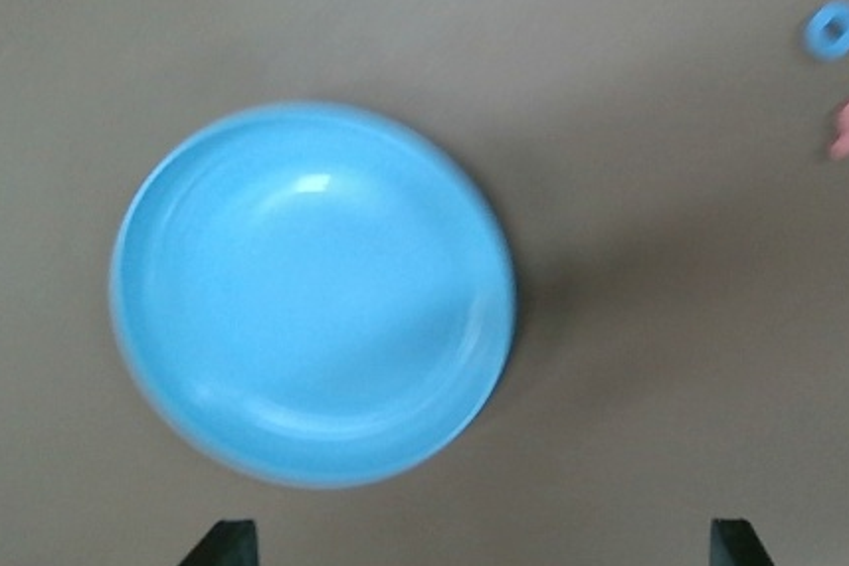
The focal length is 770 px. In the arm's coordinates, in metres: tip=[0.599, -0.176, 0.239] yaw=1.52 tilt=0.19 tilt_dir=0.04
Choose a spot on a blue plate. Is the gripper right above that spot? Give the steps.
Blue plate: at (315, 282)
Spot straight below the gripper: (504, 247)
Offset right in the picture ≈ -0.099 m
Offset up in the picture ≈ -0.020 m
Picture right, in the arm's axes = (cos(yaw), sin(yaw)) = (cos(1.52), sin(1.52)) = (0.051, 0.999)
Picture up, in the arm's axes = (-sin(yaw), cos(yaw)) = (-0.999, 0.051)
Move = offset right · picture right + offset up · picture up = -0.099 · (0.051, 0.999) + (-0.020) · (-0.999, 0.051) = (0.015, -0.100) m
Target = tip + move = (0.599, -0.176) + (0.015, -0.100) = (0.614, -0.276) m
Distance to move = √(0.015² + (-0.100)²) = 0.101 m
Lined up (within 0.02 m)? 0.101 ≥ 0.02, so no
